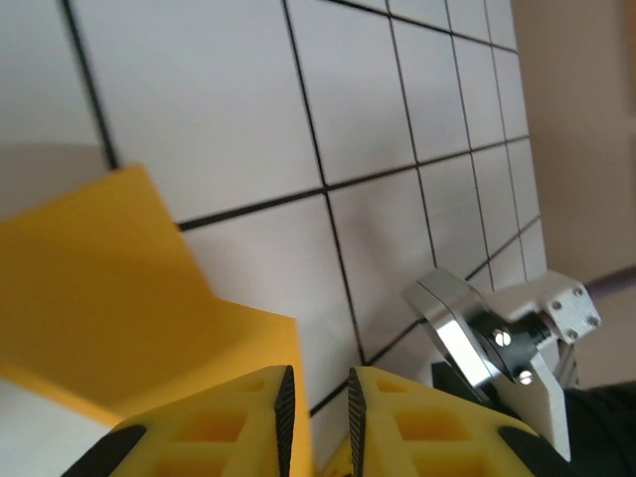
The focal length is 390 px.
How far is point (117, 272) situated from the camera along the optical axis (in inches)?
4.92

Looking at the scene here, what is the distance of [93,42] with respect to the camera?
0.12m

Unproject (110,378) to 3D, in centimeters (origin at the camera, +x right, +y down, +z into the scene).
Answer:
(-6.3, 4.2, 12.0)

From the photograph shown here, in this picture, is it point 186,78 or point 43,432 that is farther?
point 186,78

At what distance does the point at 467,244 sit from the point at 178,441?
0.998 feet

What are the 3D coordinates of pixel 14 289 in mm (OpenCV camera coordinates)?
(-82, 13, 105)

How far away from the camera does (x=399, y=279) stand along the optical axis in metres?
0.25

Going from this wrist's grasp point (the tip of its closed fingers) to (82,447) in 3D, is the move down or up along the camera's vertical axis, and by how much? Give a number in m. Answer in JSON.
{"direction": "down", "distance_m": 0.028}

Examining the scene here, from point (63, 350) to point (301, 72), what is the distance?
0.16 m

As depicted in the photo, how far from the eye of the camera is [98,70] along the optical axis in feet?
0.41

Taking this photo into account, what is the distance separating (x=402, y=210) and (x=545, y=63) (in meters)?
0.40

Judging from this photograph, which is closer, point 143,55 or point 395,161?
point 143,55

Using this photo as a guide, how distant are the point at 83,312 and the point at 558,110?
22.79 inches

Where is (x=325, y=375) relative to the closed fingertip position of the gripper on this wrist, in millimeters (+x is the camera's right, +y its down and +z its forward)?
(3, 32, 101)

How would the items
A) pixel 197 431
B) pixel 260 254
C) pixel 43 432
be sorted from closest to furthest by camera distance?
pixel 197 431, pixel 43 432, pixel 260 254

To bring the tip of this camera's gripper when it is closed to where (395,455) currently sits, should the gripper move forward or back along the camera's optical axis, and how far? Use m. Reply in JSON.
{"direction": "back", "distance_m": 0.037}

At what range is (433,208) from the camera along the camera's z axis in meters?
0.29

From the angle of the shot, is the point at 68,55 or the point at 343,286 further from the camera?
the point at 343,286

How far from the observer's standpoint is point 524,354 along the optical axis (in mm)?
144

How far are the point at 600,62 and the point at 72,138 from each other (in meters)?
0.58

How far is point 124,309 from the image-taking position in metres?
0.13

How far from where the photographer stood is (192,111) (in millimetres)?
150

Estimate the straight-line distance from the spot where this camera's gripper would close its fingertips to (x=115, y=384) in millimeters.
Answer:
70

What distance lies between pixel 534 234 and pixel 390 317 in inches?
12.69

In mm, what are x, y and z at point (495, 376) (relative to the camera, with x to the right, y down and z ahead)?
(72, 55, 157)

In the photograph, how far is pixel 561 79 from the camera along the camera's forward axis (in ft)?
1.62

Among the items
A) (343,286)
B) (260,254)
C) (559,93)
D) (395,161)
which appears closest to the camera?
(260,254)
